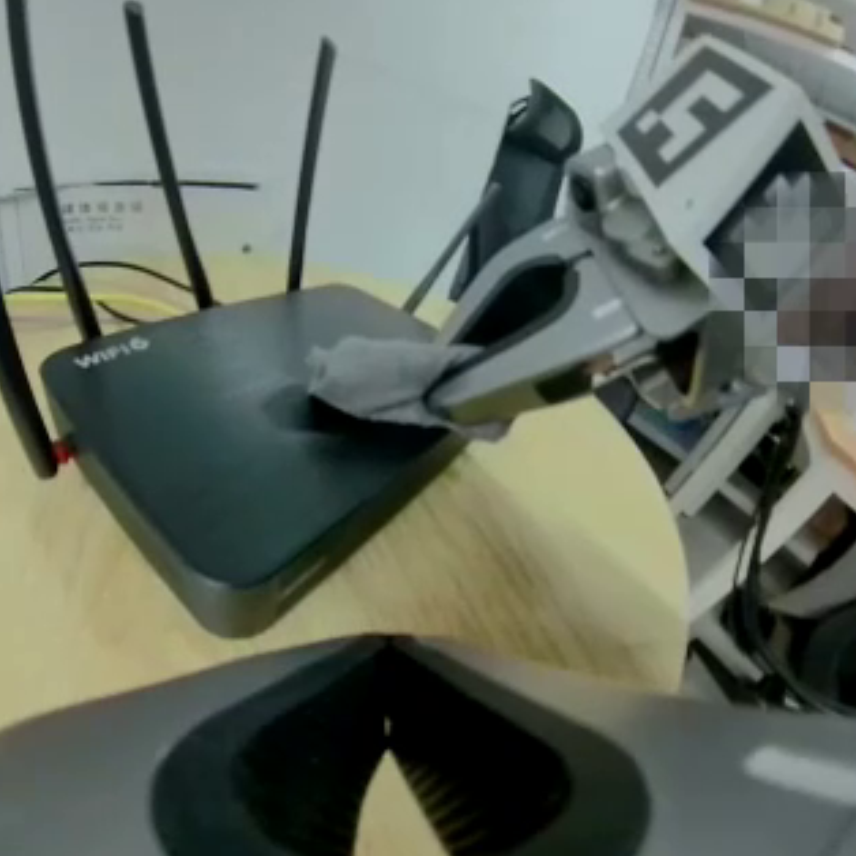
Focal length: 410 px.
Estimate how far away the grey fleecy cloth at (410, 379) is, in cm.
19.0
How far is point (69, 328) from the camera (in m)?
0.264
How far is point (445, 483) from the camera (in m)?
0.238
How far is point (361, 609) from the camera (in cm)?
16.7
